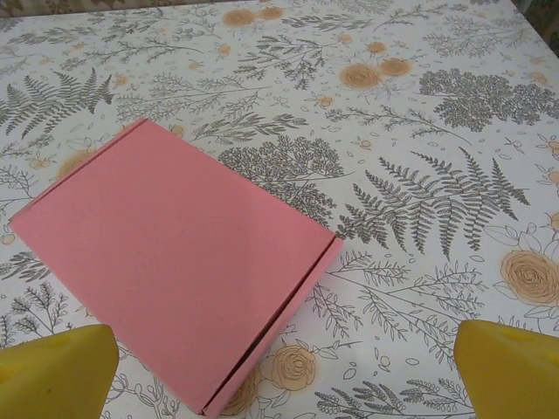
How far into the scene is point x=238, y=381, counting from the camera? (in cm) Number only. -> 18.4
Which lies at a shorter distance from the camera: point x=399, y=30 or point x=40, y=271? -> point x=40, y=271
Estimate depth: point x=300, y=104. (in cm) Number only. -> 33.5
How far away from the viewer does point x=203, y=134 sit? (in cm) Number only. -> 31.8
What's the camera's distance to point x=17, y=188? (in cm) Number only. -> 29.2
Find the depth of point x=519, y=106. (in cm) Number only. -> 32.3
